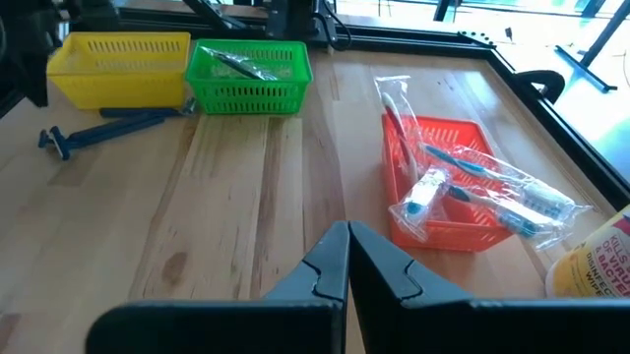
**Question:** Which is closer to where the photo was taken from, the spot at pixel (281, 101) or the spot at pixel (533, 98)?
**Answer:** the spot at pixel (281, 101)

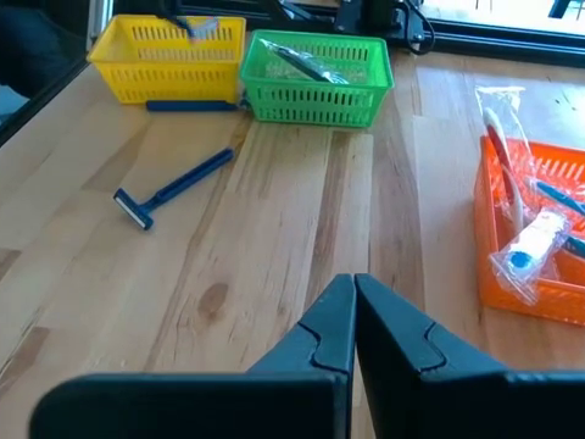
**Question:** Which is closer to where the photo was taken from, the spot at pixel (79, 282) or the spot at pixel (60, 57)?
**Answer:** the spot at pixel (79, 282)

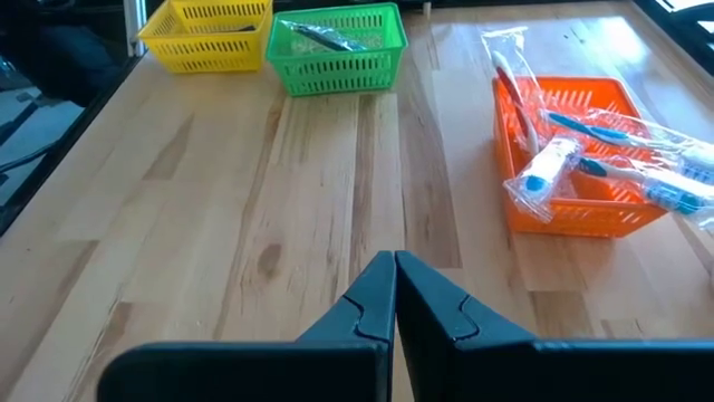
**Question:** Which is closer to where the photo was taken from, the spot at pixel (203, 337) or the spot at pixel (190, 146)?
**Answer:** the spot at pixel (203, 337)

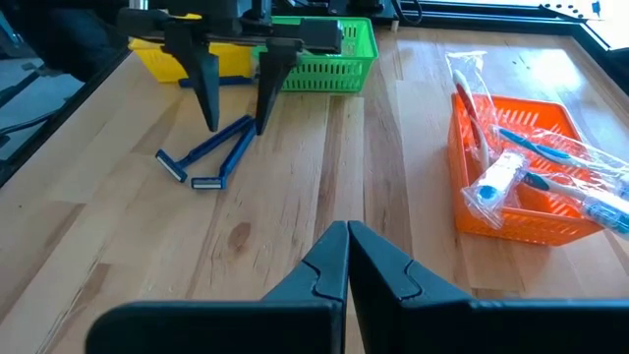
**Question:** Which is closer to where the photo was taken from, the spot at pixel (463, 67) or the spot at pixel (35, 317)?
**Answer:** the spot at pixel (35, 317)

